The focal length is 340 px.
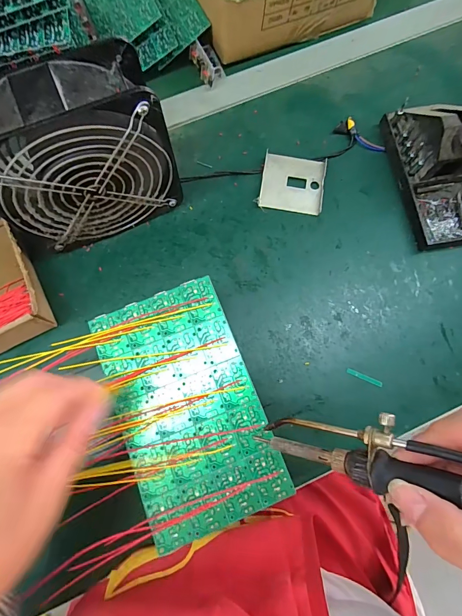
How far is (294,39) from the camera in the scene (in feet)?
1.412

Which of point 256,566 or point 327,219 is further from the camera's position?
point 327,219

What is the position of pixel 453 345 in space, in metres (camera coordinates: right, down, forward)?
(0.223, 0.037, 0.341)

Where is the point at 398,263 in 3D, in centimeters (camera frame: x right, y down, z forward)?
(17.8, -4.7, 36.0)

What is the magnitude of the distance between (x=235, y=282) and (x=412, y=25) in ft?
1.380

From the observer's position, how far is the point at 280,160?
1.251 ft

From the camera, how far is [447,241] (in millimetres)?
354

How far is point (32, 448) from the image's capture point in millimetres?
160

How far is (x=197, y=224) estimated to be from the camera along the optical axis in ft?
1.210

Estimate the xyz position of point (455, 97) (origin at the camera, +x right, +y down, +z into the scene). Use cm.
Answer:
(27.4, -25.7, 41.4)

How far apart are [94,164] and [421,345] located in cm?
34.4

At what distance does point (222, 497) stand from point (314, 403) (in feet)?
0.420

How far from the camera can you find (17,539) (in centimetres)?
15.4

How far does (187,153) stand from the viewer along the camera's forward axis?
0.392 m

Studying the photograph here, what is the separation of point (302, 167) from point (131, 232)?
20.4 cm

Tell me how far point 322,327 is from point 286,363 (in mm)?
53

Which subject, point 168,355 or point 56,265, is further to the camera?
point 56,265

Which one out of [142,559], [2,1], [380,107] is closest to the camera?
[142,559]

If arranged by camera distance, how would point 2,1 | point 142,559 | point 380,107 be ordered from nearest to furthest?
point 142,559 < point 2,1 < point 380,107

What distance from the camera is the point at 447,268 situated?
1.187ft

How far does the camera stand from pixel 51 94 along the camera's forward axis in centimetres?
22.6

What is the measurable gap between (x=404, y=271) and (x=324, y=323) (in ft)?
0.346

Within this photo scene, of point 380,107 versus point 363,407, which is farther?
point 380,107
